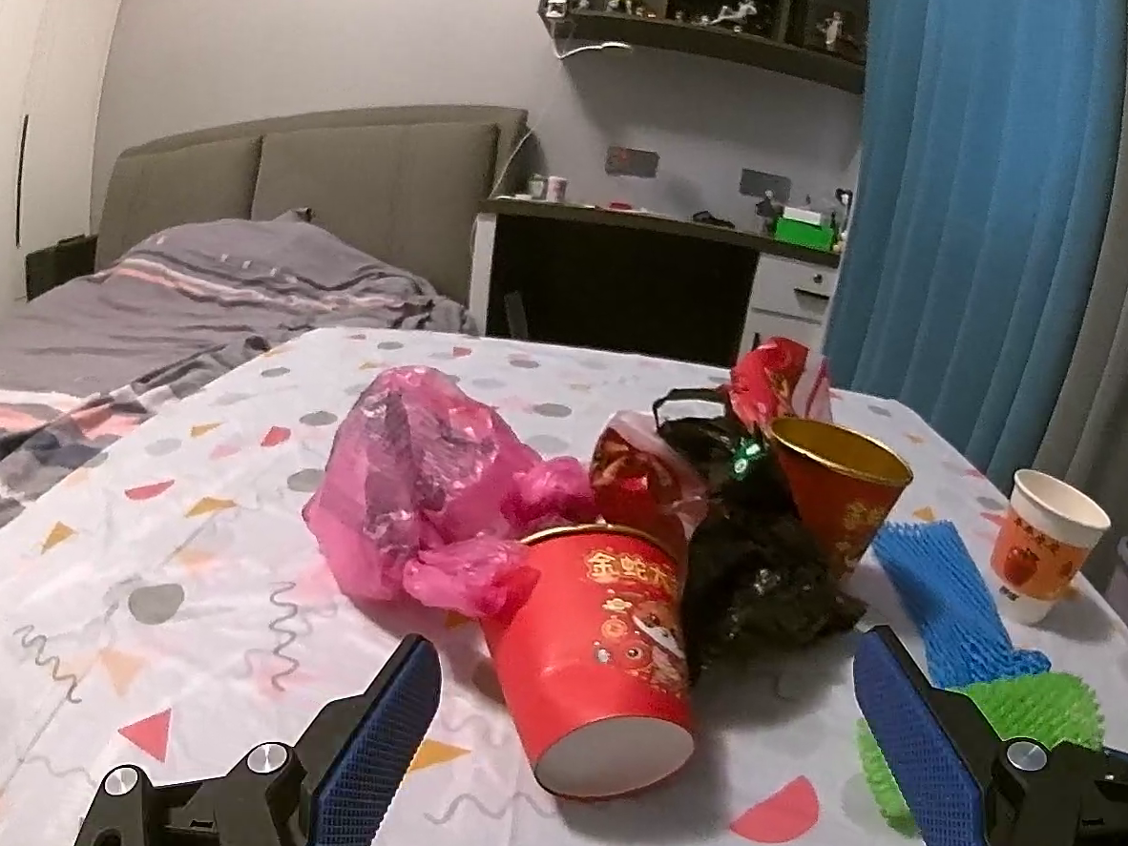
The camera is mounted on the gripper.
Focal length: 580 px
1. which is nearer, the pink plastic bag at 428,493 or the red snack packet at 779,377
pink plastic bag
2. How wide must the gripper open to fit around the red paper cup at 588,656? (in centimetres) Just the number.
6.1
